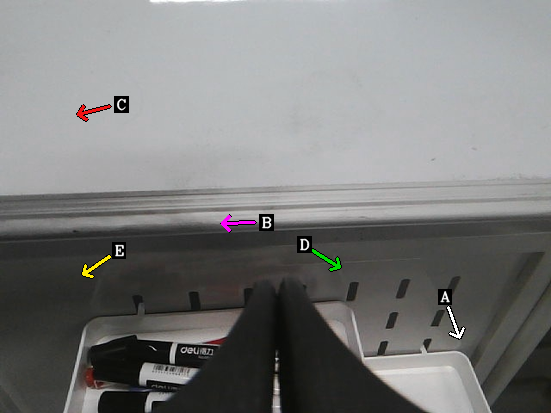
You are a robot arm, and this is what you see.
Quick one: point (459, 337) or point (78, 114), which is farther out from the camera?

point (459, 337)

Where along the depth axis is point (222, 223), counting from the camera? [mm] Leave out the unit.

199

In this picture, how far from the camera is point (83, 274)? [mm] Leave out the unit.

284

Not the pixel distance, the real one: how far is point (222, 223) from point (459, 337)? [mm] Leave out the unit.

287

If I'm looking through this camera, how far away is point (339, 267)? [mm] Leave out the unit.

306

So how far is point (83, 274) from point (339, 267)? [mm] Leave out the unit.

176

